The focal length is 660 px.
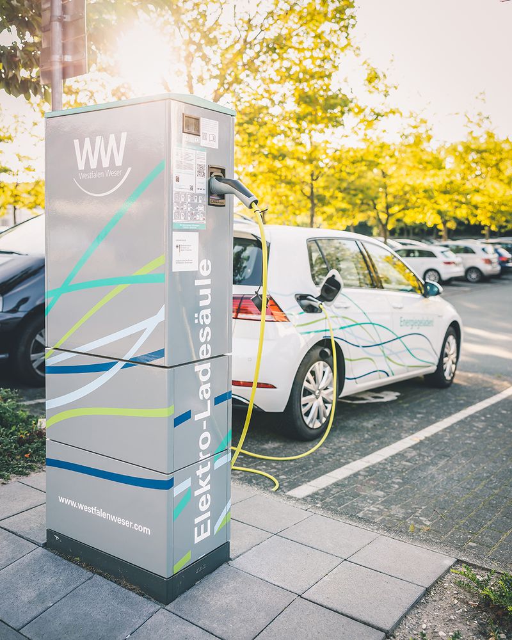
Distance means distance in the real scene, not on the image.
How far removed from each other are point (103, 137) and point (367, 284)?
3.87 meters

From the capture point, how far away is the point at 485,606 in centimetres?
303

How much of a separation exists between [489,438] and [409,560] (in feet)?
9.14

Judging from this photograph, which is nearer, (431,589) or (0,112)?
(431,589)

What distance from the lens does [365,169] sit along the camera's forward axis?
2477 cm

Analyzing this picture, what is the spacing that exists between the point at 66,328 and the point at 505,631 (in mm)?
2426

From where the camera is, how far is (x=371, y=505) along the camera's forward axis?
4.33m

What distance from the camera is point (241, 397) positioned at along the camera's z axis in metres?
5.26

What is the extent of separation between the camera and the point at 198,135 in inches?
117

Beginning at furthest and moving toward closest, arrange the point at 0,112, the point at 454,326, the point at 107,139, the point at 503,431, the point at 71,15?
the point at 0,112, the point at 454,326, the point at 503,431, the point at 71,15, the point at 107,139

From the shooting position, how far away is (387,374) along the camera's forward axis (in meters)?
6.62

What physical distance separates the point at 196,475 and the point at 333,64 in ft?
47.3

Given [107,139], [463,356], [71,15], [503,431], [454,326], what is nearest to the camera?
[107,139]

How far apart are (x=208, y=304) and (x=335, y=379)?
2.42m

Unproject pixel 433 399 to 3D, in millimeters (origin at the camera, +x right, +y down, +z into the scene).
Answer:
(1959, 879, 7312)

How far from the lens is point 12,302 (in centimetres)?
692

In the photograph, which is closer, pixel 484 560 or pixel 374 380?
pixel 484 560

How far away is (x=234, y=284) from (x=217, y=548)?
2566 mm

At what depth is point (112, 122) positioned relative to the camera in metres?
3.02

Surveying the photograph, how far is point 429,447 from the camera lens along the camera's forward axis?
5621 mm

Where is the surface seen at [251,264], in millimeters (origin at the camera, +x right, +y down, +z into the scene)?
(-34, -461, 5457)

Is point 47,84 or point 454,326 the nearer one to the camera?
point 47,84

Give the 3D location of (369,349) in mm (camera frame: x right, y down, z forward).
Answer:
(1076, 276, 6281)
